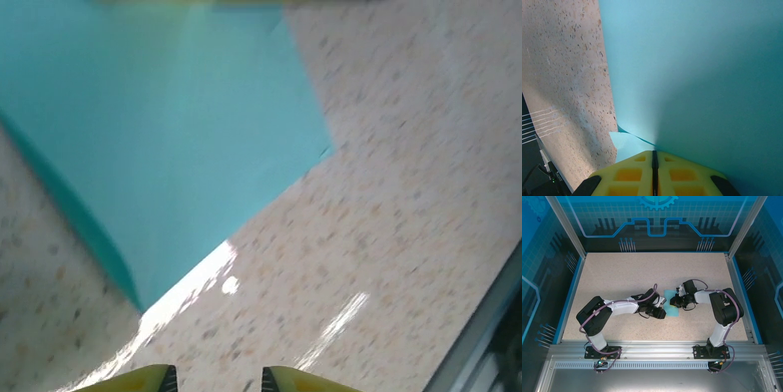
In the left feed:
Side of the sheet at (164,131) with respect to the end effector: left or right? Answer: Left, as far as I can tell.
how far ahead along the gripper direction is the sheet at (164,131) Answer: Roughly 5.1 cm ahead of the tips.
